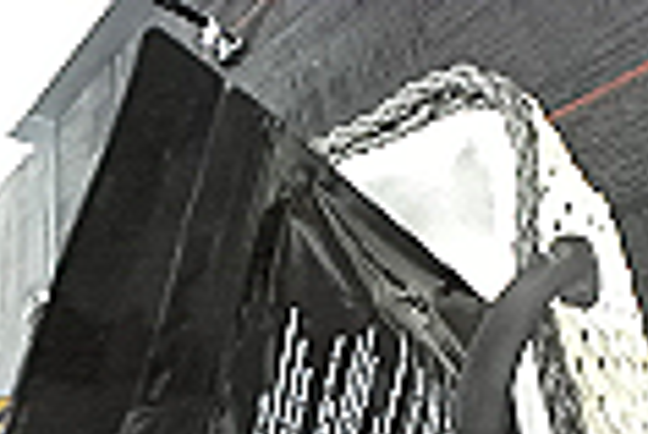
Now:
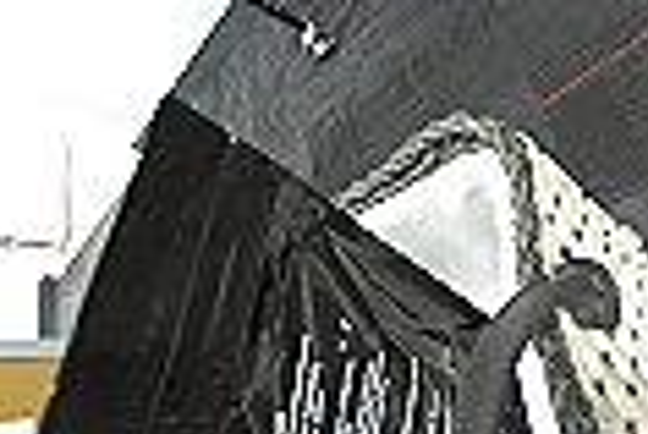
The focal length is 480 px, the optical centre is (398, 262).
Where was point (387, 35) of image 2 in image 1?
[303, 45]
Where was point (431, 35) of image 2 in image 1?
[351, 54]
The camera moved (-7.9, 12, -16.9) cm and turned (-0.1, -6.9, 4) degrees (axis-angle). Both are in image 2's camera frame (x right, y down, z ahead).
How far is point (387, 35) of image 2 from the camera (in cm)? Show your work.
Same point in image 1: (303, 45)
Lens distortion: small
Corrected for the turn = (303, 45) rotated by (0.1, 6.9, -4) degrees = (347, 53)
Disparity in x = 347 - 387 = -40 px
Pixels from centre = 347 - 398 = -51 px
Depth = (focal length · move right - pixels from centre · move ahead) / disparity = (480 · (-7.9) - (-51) · (-16.9)) / (-40) = (-3792 - 861.9) / (-40) = -4653.9 / (-40) = 116.3 cm
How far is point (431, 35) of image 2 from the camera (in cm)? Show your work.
Same point in image 1: (351, 54)
Lens distortion: small
Corrected for the turn = (351, 54) rotated by (0.1, 6.9, -4) degrees = (395, 56)
Disparity in x = 395 - 431 = -36 px
Pixels from centre = 395 - 398 = -3 px
Depth = (focal length · move right - pixels from centre · move ahead) / disparity = (480 · (-7.9) - (-3) · (-16.9)) / (-36) = (-3792 - 50.7) / (-36) = -3842.7 / (-36) = 106.7 cm
